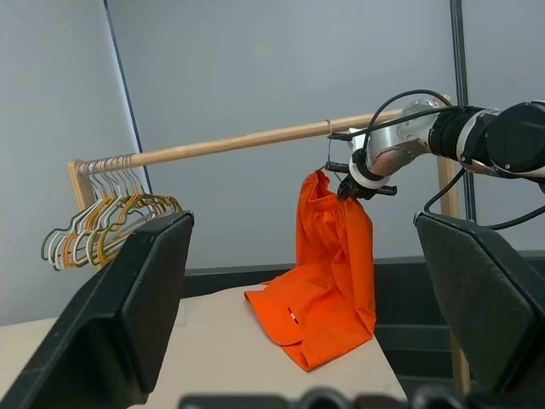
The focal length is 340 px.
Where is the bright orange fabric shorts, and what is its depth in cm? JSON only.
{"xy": [328, 273], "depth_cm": 62.2}
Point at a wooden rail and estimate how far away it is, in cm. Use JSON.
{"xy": [255, 141], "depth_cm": 64.2}
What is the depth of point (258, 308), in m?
0.573
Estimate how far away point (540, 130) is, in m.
0.278
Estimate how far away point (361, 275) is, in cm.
51.6
